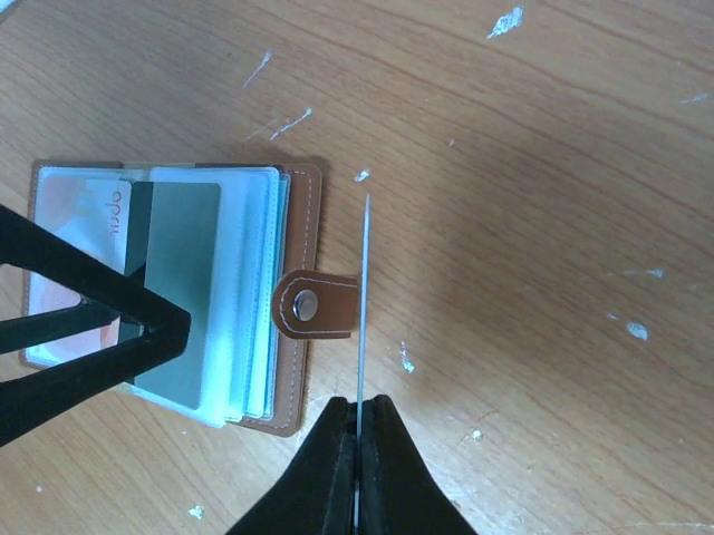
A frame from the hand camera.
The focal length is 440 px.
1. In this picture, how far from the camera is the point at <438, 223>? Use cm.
15.3 cm or so.
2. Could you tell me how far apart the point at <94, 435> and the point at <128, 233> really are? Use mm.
Straight line: 99 mm.
